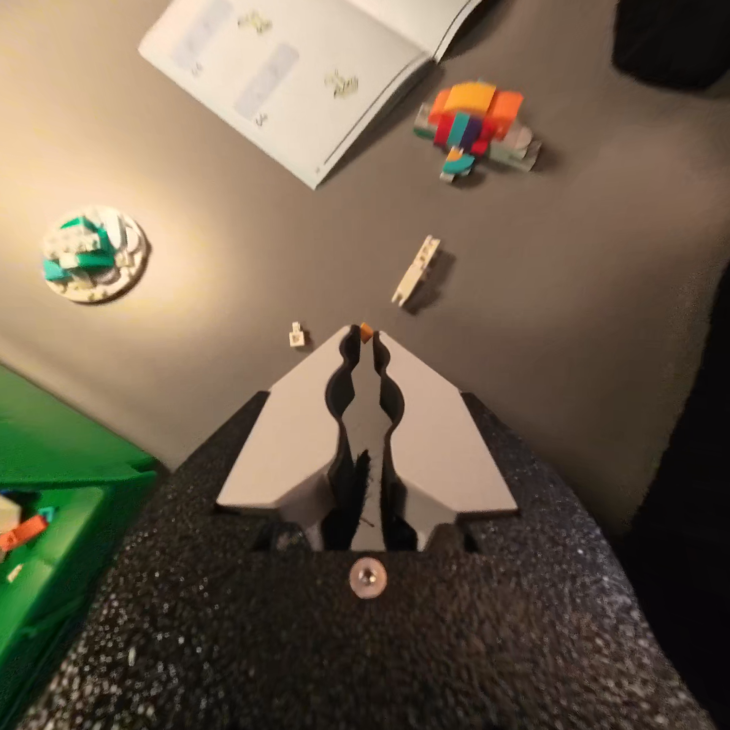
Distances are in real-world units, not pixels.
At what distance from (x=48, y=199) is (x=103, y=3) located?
0.530 ft

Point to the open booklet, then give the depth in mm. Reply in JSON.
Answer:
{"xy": [300, 75], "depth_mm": 205}

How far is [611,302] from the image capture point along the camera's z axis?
0.184 metres

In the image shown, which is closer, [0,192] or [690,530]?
[690,530]

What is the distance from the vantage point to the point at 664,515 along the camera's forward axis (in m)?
0.152

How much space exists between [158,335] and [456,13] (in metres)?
0.286

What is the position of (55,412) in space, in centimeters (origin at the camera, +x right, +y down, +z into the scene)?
(-16.0, 2.4, 15.8)

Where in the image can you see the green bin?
(51, 494)

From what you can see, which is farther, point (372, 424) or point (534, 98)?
point (534, 98)

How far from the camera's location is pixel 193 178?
0.203 m

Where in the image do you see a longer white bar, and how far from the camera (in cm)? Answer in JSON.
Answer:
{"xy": [417, 272], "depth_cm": 17.7}

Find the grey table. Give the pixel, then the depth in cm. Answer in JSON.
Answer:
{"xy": [221, 221], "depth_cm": 19.8}

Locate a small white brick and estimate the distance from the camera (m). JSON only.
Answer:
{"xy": [297, 336], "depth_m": 0.183}

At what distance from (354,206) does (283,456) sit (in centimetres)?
17.6

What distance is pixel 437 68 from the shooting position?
0.212m

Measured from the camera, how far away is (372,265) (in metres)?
0.191

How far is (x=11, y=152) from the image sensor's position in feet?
0.686

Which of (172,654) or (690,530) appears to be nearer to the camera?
(172,654)

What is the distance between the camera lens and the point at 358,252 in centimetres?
19.3

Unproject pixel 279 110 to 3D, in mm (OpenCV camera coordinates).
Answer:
(-57, -171, 205)

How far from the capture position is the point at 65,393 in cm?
18.2

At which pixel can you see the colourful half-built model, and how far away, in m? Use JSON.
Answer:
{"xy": [476, 126], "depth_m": 0.179}

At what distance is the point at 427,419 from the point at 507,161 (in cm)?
20.0
